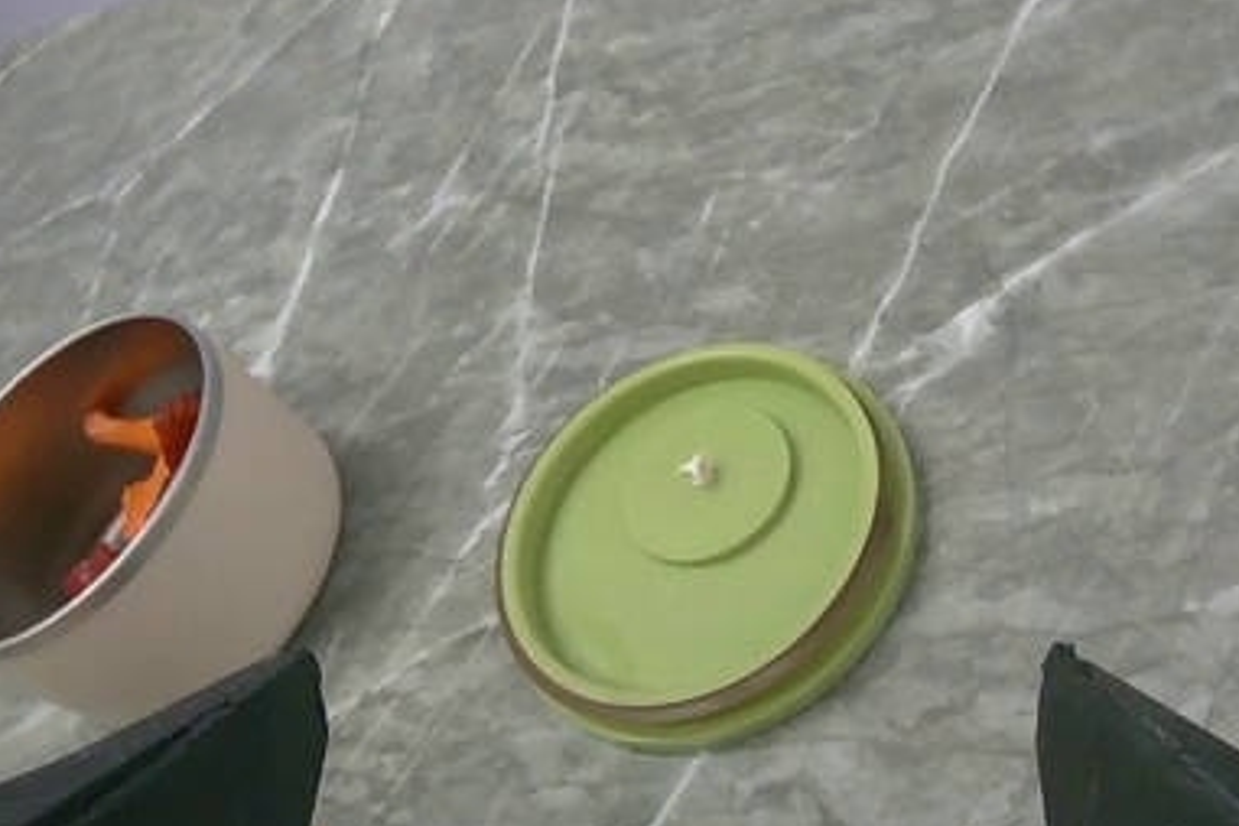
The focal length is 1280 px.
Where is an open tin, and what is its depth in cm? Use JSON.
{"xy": [190, 567], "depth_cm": 34.1}
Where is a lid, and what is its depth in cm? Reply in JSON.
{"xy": [710, 534], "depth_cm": 32.0}
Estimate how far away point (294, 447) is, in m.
0.378
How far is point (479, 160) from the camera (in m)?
0.470
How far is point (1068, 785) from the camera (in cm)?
13.3
